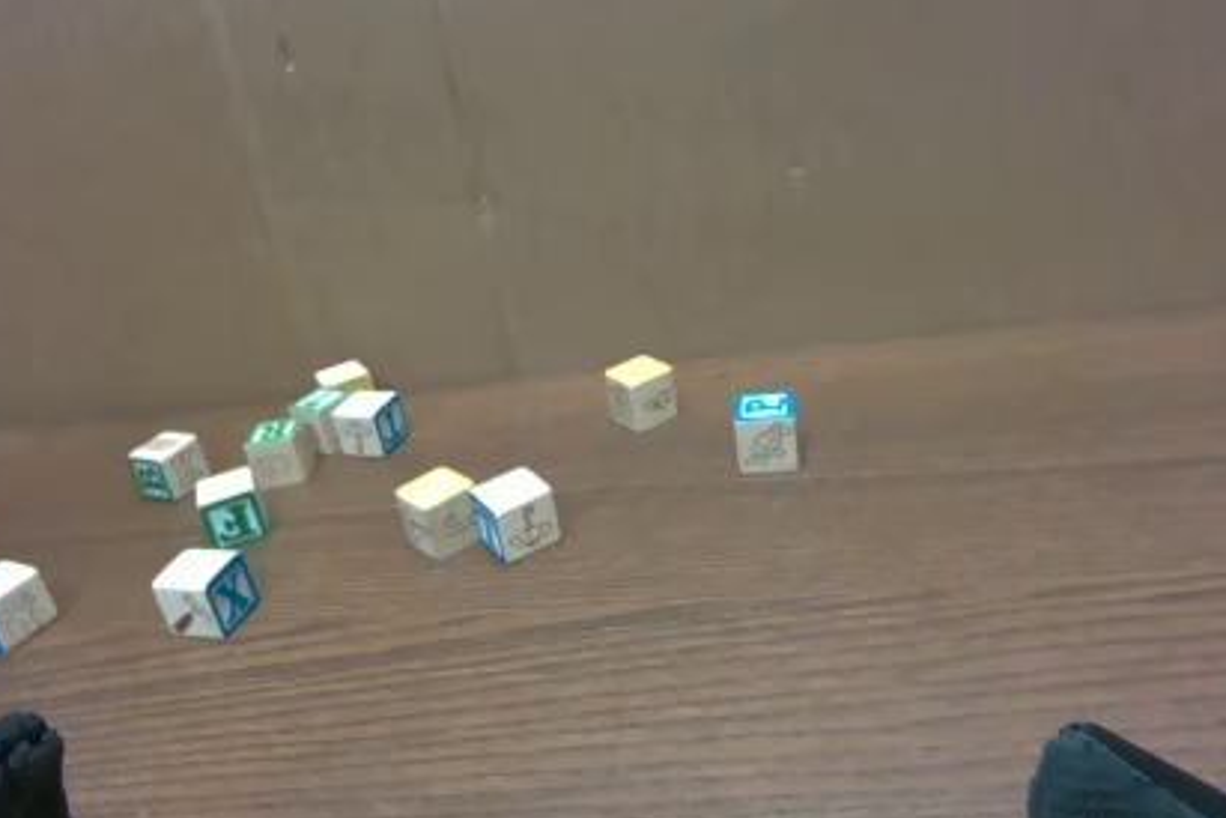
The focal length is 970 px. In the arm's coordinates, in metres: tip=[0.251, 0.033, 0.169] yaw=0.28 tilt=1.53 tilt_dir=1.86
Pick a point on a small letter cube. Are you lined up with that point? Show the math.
Small letter cube: at (765, 407)
Going straight down, the gripper lands: below the image
Gap right in the image ≈ 0.066 m
Gap up in the image ≈ 0.364 m
Image right, in the arm's axes = (cos(yaw), sin(yaw)) = (cos(0.28), sin(0.28)) = (0.961, 0.276)
Image up, in the arm's axes = (-sin(yaw), cos(yaw)) = (-0.276, 0.961)
Move = gap right · image right + gap up · image up = 0.066 · (0.961, 0.276) + 0.364 · (-0.276, 0.961) = (-0.037, 0.368) m
New position = tip + move = (0.251, 0.033) + (-0.037, 0.368) = (0.214, 0.401) m
Length of the move = √((-0.037)² + 0.368²) = 0.370 m
Lined up (within 0.02 m)? 0.370 ≥ 0.02, so no
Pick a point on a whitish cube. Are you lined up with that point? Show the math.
Whitish cube: at (517, 523)
Going straight down, the gripper lands: below the image
Gap right in the image ≈ -0.059 m
Gap up in the image ≈ 0.311 m
Image right, in the arm's axes = (cos(yaw), sin(yaw)) = (cos(0.28), sin(0.28)) = (0.961, 0.276)
Image up, in the arm's axes = (-sin(yaw), cos(yaw)) = (-0.276, 0.961)
Move = gap right · image right + gap up · image up = -0.059 · (0.961, 0.276) + 0.311 · (-0.276, 0.961) = (-0.143, 0.283) m
New position = tip + move = (0.251, 0.033) + (-0.143, 0.283) = (0.108, 0.316) m
Length of the move = √((-0.143)² + 0.283²) = 0.317 m
Lined up (within 0.02 m)? 0.317 ≥ 0.02, so no
